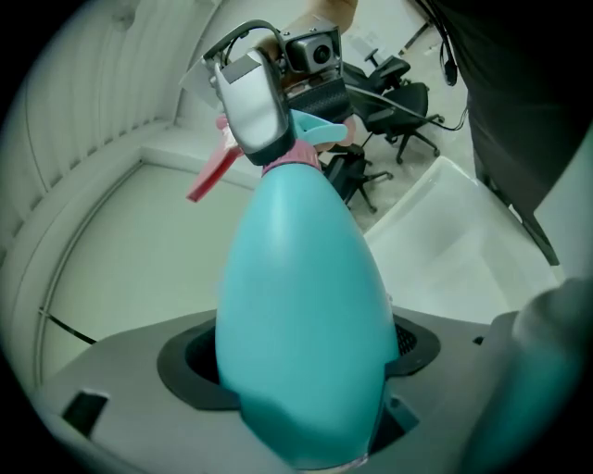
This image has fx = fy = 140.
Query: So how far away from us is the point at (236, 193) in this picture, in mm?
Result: 1569 mm.
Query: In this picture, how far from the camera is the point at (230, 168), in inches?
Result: 58.6 in.
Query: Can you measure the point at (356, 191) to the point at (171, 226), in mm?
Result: 1916 mm.
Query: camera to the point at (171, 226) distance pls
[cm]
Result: 92.1 cm.
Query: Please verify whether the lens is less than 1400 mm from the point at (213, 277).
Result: Yes.
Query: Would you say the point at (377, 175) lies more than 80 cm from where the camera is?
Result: Yes.
